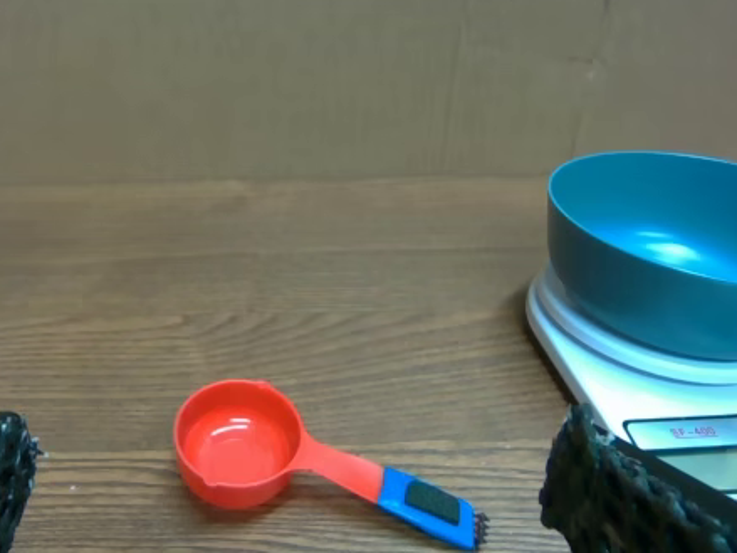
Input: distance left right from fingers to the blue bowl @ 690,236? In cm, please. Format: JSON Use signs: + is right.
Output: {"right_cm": 27.3}
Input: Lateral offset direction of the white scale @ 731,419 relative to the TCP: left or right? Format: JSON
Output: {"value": "right"}
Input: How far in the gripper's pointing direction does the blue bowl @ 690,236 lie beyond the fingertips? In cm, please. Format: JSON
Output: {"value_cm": 27.3}
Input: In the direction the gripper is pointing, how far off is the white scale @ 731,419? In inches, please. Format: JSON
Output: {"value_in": 5.6}
